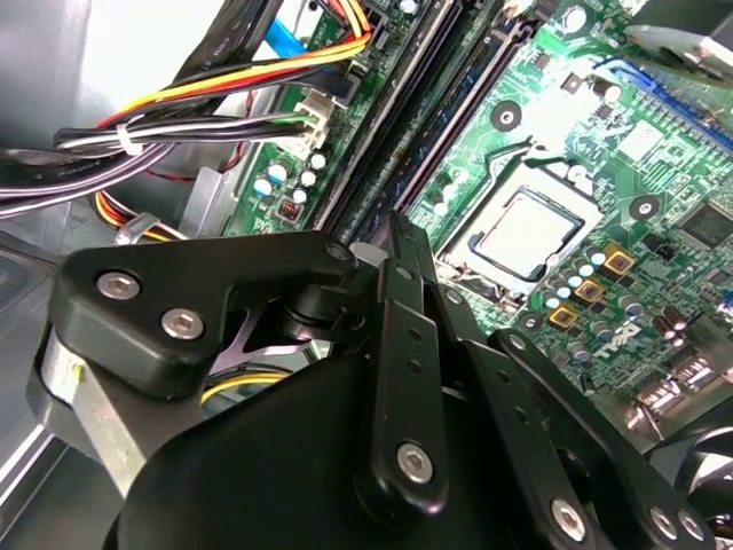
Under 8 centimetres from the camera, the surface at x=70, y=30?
No
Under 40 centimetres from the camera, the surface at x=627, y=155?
Yes
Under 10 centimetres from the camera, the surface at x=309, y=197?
No
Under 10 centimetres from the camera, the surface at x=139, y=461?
Yes
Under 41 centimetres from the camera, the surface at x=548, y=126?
Yes
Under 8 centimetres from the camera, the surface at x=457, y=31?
No
